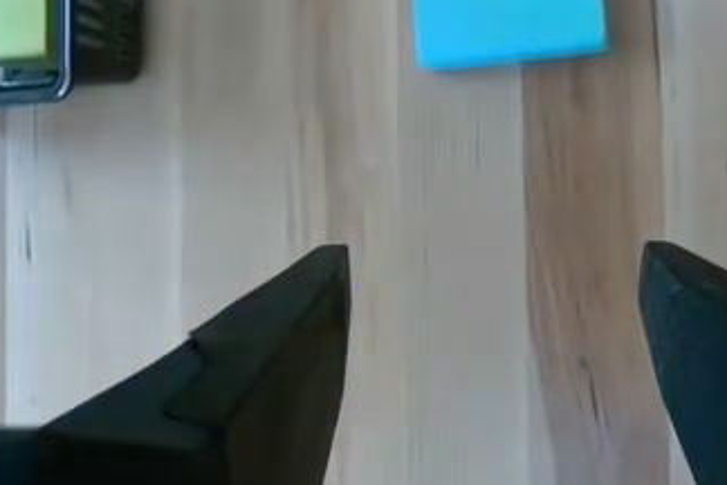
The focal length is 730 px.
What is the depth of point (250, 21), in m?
0.27
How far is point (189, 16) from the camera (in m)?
0.28
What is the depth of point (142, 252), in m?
0.28
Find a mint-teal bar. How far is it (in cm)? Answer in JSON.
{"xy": [505, 14], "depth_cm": 22.9}
